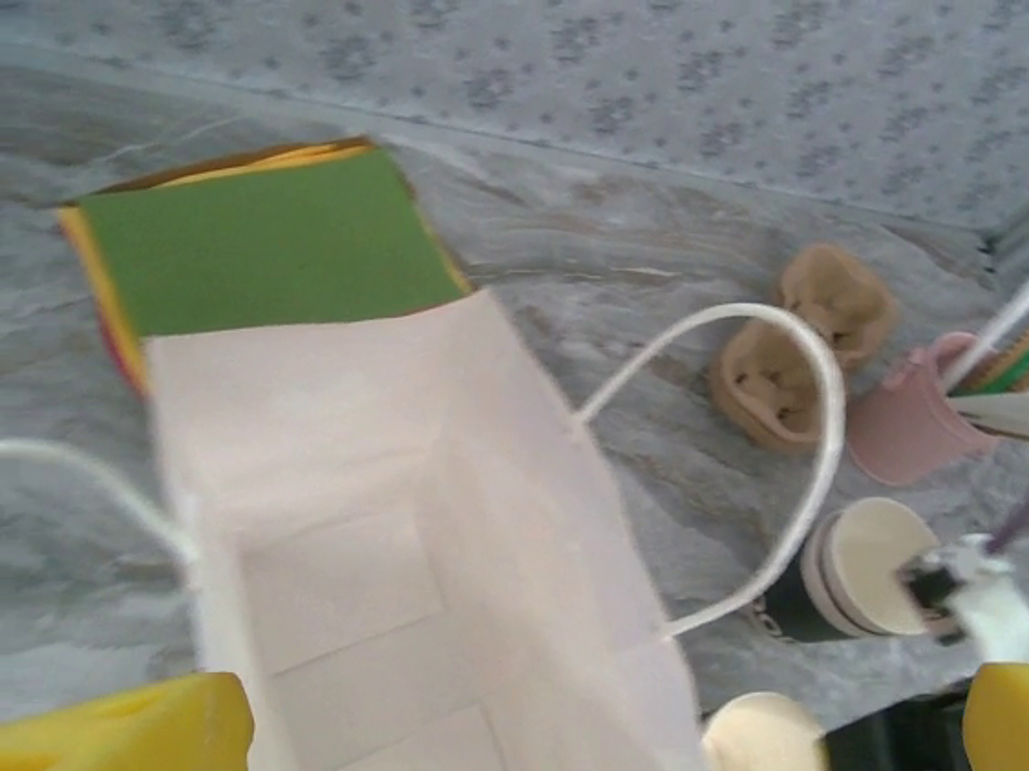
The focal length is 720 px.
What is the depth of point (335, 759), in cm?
41.2
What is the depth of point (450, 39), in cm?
57.3
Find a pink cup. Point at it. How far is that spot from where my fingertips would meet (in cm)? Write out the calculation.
Where the fingertips would meet: at (603, 709), depth: about 9.3 cm
Pink cup: at (903, 430), depth: about 58.8 cm
Forward = object depth - fingertip depth = 58.8 - 9.3 = 49.5 cm
Right of the fingertips: about 25.3 cm
Down from the fingertips: about -4.3 cm
Total distance = sqrt(forward^2 + right^2 + down^2) = sqrt(49.5^2 + 25.3^2 + (-4.3)^2) = 55.8 cm
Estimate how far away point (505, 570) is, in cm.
36.1
